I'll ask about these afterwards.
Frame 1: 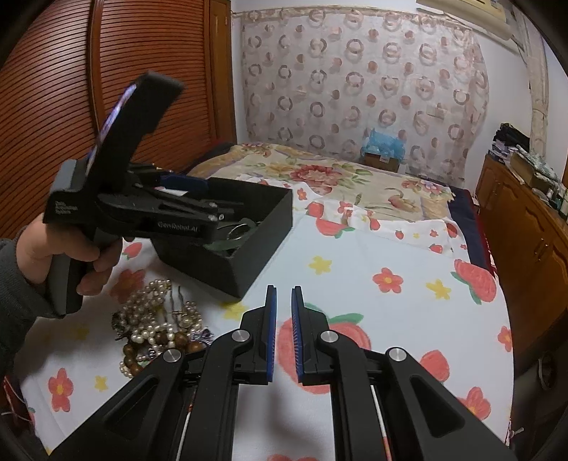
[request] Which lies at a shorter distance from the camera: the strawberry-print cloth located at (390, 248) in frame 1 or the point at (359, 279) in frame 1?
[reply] The point at (359, 279) in frame 1 is nearer.
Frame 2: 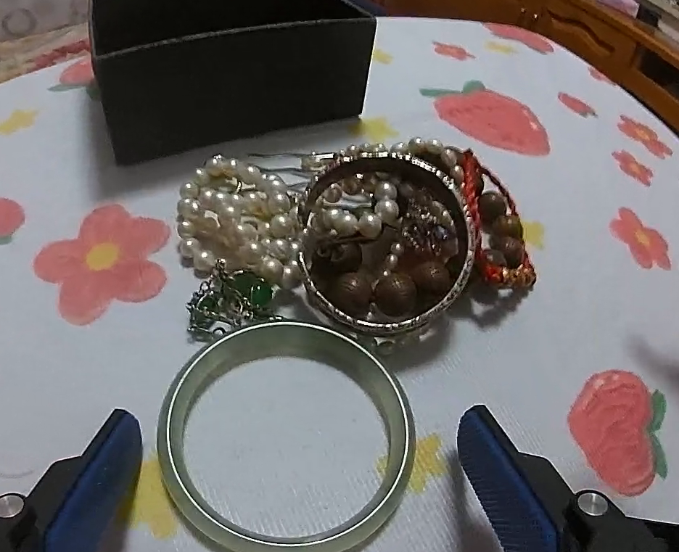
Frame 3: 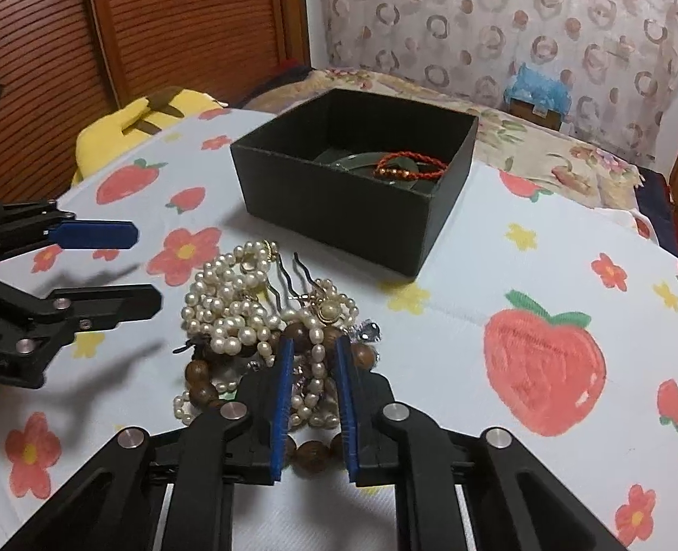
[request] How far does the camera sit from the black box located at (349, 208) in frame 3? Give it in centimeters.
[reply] Looks like 17.5 cm.
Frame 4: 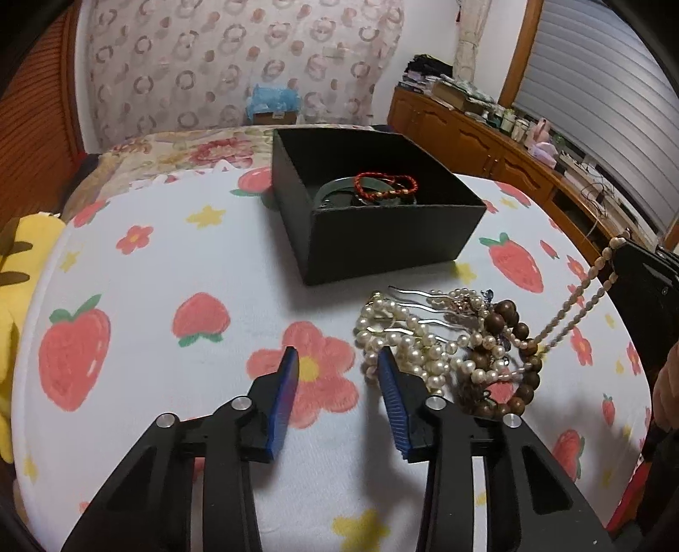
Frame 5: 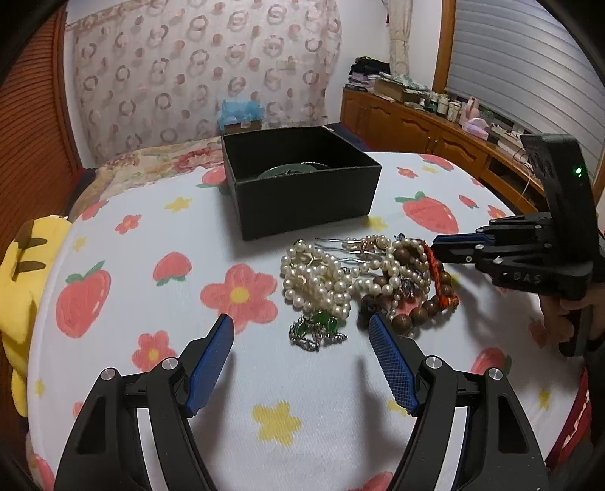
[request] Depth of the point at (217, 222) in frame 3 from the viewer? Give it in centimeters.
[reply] That's 22.8 cm.
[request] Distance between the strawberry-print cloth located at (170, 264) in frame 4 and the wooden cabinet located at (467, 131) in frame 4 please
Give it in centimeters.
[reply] Just about 169.0 cm.
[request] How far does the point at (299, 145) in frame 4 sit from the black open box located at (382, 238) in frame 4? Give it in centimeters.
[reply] Around 12.2 cm.
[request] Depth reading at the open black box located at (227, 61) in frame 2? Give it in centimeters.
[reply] Its depth is about 16.9 cm.
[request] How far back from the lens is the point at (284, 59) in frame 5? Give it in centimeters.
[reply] The point at (284, 59) in frame 5 sits about 143.0 cm away.
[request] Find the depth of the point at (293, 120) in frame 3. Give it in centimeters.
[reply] It's about 23.2 cm away.
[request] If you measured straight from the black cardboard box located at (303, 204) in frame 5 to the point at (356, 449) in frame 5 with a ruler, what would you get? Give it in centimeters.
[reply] It's about 17.9 cm.
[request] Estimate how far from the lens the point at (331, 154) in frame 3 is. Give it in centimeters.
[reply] Looks like 28.2 cm.
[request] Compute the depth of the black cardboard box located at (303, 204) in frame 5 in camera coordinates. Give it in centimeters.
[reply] The depth is 18.8 cm.
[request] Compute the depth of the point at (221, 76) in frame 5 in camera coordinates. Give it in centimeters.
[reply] Approximately 138.3 cm.
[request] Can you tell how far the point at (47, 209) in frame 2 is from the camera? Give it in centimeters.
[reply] Roughly 16.4 cm from the viewpoint.
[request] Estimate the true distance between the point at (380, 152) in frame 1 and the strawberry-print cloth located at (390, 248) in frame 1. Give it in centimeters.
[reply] Looks like 169.6 cm.
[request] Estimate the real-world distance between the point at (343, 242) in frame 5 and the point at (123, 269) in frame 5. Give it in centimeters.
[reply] Estimated: 20.3 cm.
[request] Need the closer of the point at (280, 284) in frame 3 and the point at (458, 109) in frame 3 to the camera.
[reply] Pretty sure it's the point at (280, 284) in frame 3.
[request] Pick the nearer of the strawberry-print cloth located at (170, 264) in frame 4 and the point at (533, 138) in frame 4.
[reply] The strawberry-print cloth located at (170, 264) in frame 4, it seems.
